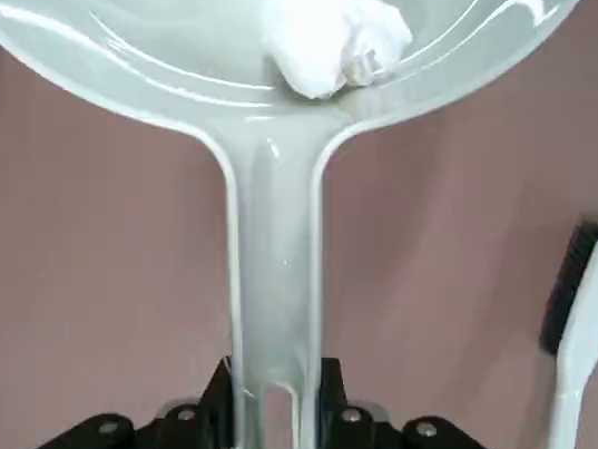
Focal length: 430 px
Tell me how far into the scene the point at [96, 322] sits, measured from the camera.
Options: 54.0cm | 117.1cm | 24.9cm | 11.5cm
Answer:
54.0cm
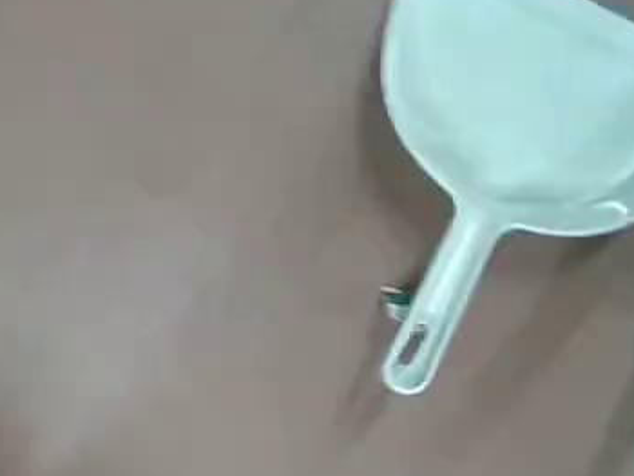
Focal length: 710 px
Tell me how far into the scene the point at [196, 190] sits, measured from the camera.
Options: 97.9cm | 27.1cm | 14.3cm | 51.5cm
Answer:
51.5cm
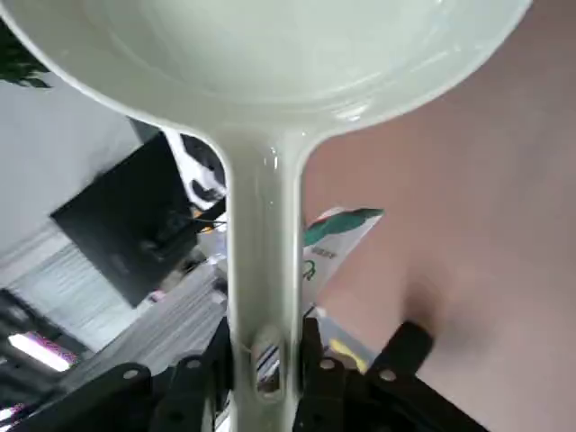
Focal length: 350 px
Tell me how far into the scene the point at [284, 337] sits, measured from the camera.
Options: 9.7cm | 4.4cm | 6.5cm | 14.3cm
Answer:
14.3cm
